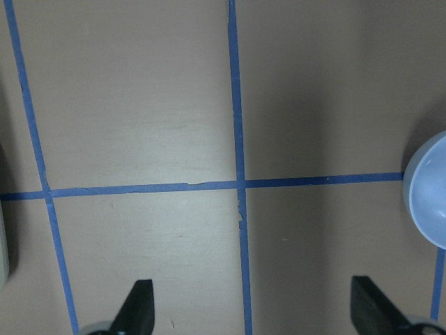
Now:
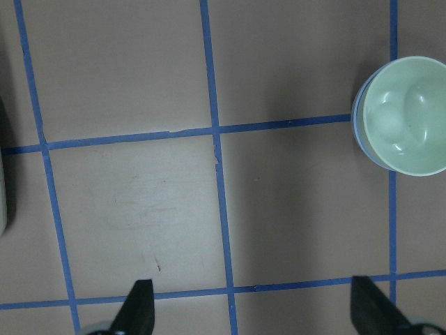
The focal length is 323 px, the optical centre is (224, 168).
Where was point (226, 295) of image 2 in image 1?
out of view
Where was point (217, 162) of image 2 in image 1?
[240, 219]
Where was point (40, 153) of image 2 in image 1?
[43, 200]
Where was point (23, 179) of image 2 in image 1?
[25, 227]
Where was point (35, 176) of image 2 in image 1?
[39, 224]
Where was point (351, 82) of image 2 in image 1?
[405, 135]
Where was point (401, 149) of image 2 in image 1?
out of view
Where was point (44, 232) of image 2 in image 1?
[50, 282]
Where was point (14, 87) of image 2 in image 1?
[13, 128]
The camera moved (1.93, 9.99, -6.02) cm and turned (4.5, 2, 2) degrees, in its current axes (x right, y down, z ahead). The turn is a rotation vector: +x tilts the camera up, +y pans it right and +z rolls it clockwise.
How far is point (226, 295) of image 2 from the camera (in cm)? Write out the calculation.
Same point in image 1: out of view, so can't triangulate
Estimated depth ≈ 48.1 cm
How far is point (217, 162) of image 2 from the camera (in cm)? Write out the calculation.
Same point in image 1: (240, 219)
Lens distortion: small
Corrected for the turn = (240, 219) rotated by (-4.5, -2, -2) degrees = (231, 245)
Shift in y = 245 - 162 = 83 px
Pixels from centre = 245 - 168 = 77 px
Depth = (focal length × move down - pixels from centre × move ahead) / shift = (323 × 9.99 - 77 × (-6.02)) / 83 = (3226.77 - (-463.54)) / 83 = 3690.31 / 83 = 44.5 cm
